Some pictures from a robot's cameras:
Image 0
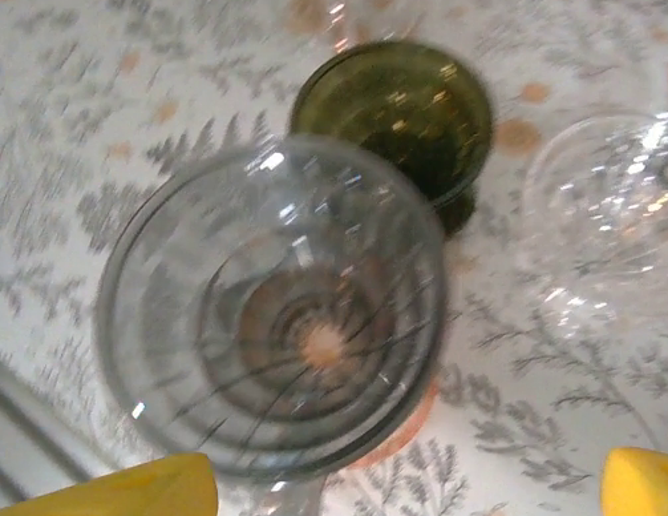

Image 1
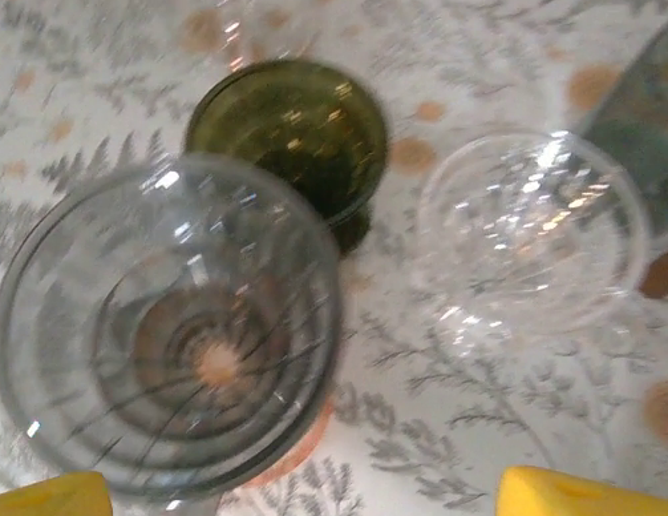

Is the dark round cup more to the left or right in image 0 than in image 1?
right
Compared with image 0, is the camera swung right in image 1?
yes
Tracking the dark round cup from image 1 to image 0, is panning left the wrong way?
yes
